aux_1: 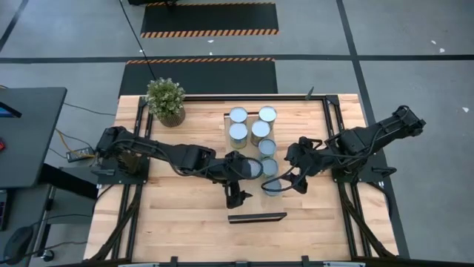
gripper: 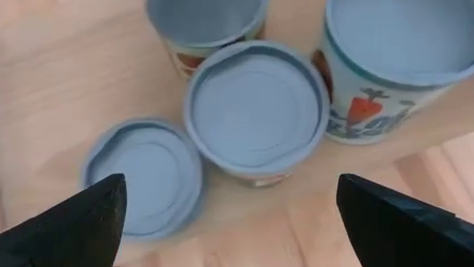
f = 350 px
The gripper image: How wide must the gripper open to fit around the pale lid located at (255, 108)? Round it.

Edge to edge, the pale lid located at (255, 108) spans 6 cm.

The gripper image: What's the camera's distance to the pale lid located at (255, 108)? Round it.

The pale lid located at (255, 108) lies at roughly 16 cm from the camera.

